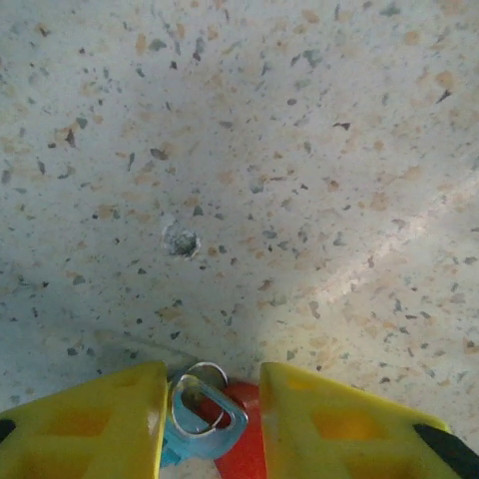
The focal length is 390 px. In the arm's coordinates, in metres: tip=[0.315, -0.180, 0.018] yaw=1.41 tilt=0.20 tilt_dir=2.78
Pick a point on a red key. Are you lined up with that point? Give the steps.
Red key: at (243, 440)
Where the gripper would land: (212, 367)
Error right in the image ≈ 0.008 m
Error up in the image ≈ -0.020 m
Image right, in the arm's axes = (cos(yaw), sin(yaw)) = (cos(1.41), sin(1.41)) = (0.160, 0.987)
Image up, in the arm's axes = (-sin(yaw), cos(yaw)) = (-0.987, 0.160)
Move = error right × image right + error up × image up = 0.008 × (0.160, 0.987) + (-0.020) × (-0.987, 0.160) = (0.021, 0.005) m
Goal = tip + move = (0.315, -0.180) + (0.021, 0.005) = (0.336, -0.175) m
Length of the move = √(0.021² + 0.005²) = 0.022 m
Lined up (within 0.02 m)? 0.022 ≥ 0.02, so no
